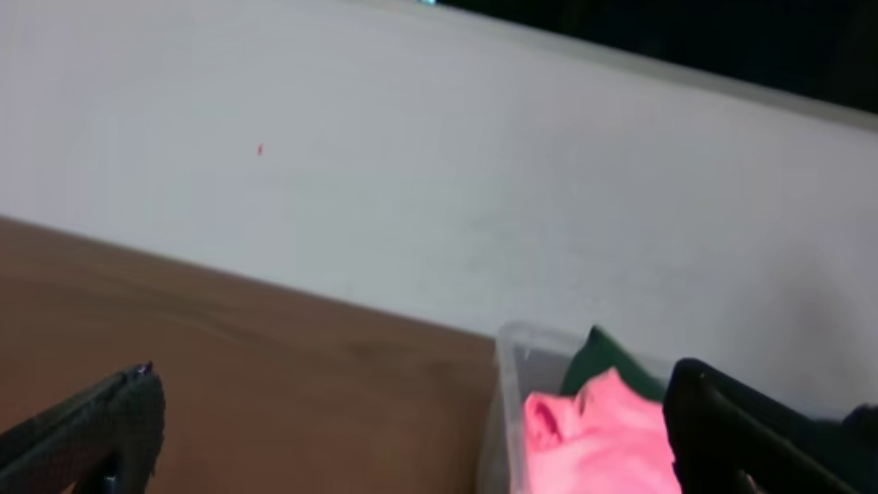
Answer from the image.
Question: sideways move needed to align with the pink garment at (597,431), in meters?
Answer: Estimate: 0.113 meters to the right.

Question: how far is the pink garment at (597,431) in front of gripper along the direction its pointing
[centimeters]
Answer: Around 14.1 centimeters to go.

